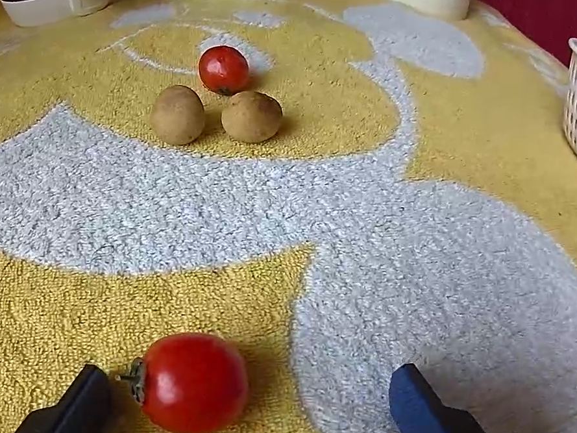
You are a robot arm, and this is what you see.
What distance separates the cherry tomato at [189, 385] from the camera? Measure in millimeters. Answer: 95 millimeters.
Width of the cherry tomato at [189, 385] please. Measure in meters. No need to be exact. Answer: 0.03 meters.
